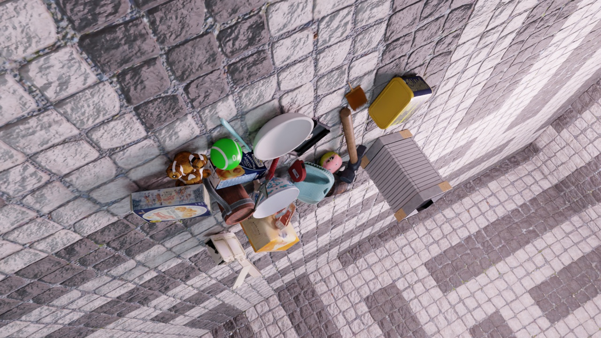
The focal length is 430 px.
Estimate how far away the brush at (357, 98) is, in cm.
102.3
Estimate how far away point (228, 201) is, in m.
0.97
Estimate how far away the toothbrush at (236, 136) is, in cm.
90.1
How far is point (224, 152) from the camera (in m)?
0.86
